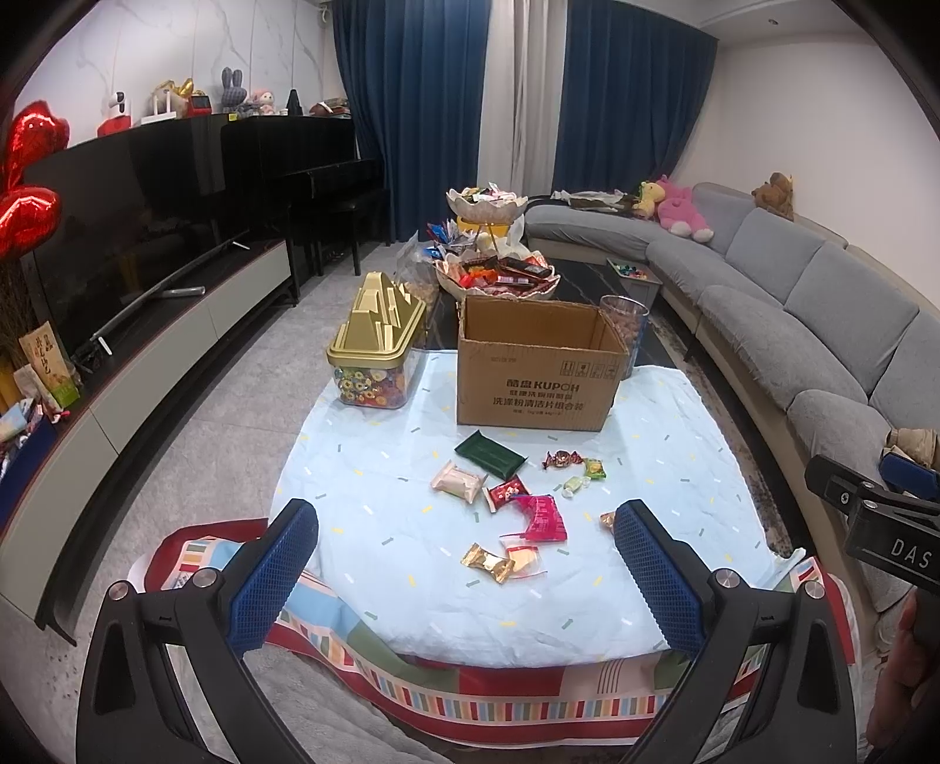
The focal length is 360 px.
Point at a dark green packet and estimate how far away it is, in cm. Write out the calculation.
Location: (484, 452)
Edges: (464, 440), (517, 471)
Span in the image = √((517 − 464)² + (471 − 440)²) = 61 px
Physical span ≈ 8.8 cm
Depth = focal length × physical span / span in the image = 360 × 8.8 / 61 = 51.9 cm
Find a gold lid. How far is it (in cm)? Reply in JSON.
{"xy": [386, 314], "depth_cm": 54.2}
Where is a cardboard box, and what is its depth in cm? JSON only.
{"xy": [533, 364], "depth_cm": 47.4}
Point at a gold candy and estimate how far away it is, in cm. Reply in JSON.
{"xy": [477, 558], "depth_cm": 38.2}
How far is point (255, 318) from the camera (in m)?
1.60
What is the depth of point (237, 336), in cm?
139.9
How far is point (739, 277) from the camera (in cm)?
143.2
